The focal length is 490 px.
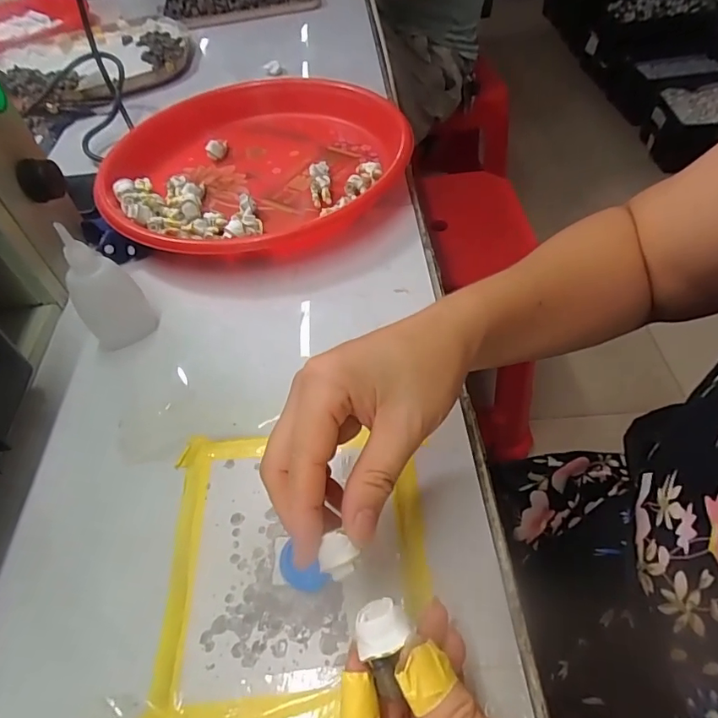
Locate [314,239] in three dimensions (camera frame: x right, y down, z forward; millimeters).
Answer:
(-36, -97, 399)

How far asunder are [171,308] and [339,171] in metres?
0.214

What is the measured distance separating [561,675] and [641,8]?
9.172 ft

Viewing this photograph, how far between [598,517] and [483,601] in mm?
173

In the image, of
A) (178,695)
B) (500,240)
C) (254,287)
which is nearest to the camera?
(178,695)

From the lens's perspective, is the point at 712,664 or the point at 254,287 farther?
the point at 254,287

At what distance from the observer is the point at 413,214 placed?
0.446 meters

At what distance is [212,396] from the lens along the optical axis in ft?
1.111

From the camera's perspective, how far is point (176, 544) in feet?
0.884

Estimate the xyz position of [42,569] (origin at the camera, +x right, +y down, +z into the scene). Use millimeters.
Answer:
(-173, 116, 270)

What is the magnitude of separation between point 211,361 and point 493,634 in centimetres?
24.9

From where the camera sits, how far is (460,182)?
2.869 ft

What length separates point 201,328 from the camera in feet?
1.245

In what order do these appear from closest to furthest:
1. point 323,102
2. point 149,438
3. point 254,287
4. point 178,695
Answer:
point 178,695
point 149,438
point 254,287
point 323,102

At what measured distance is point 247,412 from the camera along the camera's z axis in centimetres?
32.5

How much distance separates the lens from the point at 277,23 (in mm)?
839

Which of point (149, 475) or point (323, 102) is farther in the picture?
point (323, 102)

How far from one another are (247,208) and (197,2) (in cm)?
61.2

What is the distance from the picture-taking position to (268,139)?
21.48 inches

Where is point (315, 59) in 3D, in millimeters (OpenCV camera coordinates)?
(-81, -558, 917)

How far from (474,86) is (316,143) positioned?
882 mm

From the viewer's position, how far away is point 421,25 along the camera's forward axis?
1.079 metres

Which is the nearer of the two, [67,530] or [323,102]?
[67,530]
